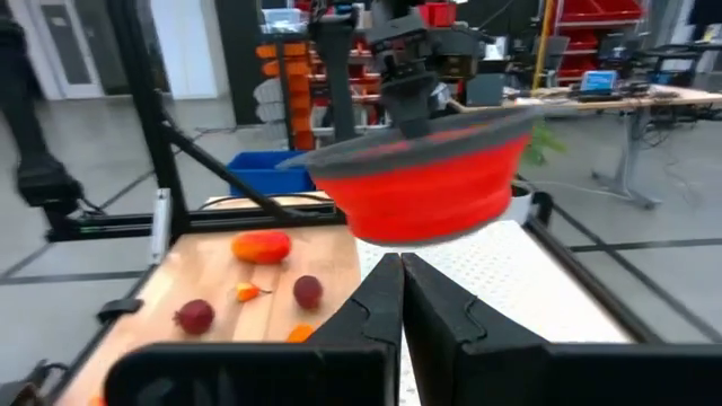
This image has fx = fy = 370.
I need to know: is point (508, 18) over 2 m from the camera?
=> Yes
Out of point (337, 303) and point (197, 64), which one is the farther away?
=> point (197, 64)
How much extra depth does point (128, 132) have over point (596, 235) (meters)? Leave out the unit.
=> 2.38
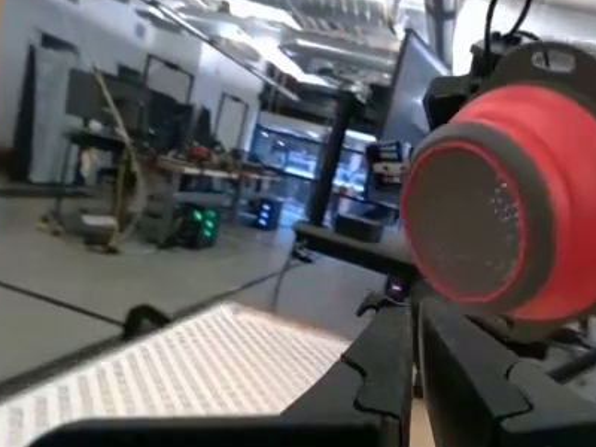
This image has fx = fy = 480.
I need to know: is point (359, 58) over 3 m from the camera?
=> Yes
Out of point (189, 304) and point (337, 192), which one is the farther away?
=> point (189, 304)
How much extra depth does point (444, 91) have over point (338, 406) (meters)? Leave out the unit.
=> 0.40
